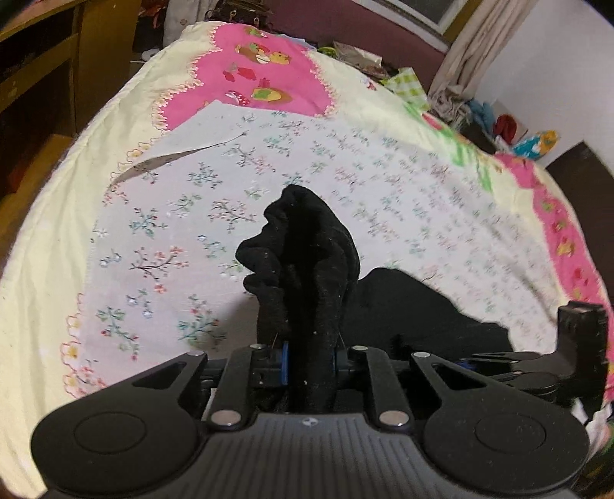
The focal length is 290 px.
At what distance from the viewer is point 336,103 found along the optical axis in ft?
1.819

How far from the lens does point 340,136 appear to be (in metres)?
0.510

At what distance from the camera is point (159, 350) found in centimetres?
20.3

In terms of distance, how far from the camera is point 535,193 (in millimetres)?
964

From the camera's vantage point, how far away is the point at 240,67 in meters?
0.511

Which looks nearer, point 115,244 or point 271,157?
point 115,244

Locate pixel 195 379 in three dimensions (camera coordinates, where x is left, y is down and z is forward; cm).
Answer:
(3.5, 3.5, 7.9)

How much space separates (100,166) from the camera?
249 mm

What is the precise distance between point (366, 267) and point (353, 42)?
1.805 metres

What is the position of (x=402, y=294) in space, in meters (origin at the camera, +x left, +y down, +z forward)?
(-0.112, 0.035, 0.326)

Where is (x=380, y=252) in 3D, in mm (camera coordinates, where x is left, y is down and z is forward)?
(-100, -17, 390)

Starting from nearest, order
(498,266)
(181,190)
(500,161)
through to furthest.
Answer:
(181,190), (498,266), (500,161)

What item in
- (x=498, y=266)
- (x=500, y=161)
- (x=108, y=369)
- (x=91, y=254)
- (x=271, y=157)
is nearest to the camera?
(x=108, y=369)

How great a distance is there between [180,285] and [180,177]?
0.146 m

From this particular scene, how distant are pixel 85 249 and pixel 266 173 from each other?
0.256 meters

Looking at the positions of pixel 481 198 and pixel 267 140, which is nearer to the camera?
pixel 267 140

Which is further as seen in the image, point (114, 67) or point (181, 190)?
point (114, 67)

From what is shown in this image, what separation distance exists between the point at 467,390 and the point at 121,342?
23.0 centimetres

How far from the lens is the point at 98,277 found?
19.7 cm

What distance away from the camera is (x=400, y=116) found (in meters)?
0.617

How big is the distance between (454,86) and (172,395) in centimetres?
239.8

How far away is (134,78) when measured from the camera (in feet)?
1.222

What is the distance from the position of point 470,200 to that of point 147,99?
0.722 m
